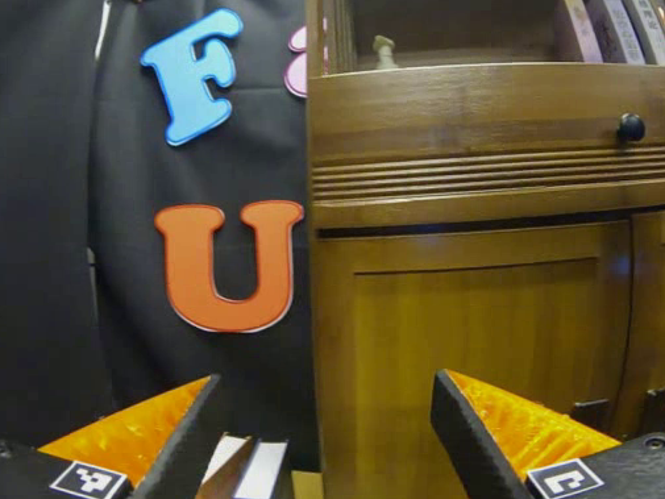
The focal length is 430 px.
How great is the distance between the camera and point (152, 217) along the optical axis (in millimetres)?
824

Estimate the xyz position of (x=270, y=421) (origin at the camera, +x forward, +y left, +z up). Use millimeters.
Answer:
(854, 135, -436)

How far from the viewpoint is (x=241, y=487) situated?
0.382 metres

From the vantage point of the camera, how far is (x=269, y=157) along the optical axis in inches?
31.95

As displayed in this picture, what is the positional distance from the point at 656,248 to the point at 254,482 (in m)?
0.472

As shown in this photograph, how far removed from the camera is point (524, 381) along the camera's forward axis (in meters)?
0.311

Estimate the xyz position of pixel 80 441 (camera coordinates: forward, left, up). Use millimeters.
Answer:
(89, 68, -63)

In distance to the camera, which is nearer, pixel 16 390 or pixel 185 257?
pixel 16 390

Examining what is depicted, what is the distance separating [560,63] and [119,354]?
3.203 ft

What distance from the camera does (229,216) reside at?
82.7 centimetres

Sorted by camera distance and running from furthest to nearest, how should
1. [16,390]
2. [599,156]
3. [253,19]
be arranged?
1. [253,19]
2. [16,390]
3. [599,156]

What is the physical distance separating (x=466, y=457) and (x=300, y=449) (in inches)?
34.10

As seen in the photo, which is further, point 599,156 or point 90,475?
point 599,156

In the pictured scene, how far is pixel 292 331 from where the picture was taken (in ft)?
2.729

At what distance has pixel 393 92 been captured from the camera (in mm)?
306

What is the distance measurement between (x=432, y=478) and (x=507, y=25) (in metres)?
0.819

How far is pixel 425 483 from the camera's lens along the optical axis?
1.097 feet

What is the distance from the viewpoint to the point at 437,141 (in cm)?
30.1

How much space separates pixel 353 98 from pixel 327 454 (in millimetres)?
353

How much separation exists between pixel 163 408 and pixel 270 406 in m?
0.805

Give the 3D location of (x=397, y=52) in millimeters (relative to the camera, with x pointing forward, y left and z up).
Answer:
(683, -118, 406)

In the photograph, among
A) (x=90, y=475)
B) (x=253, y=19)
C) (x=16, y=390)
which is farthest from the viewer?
(x=253, y=19)

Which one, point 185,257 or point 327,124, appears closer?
point 327,124
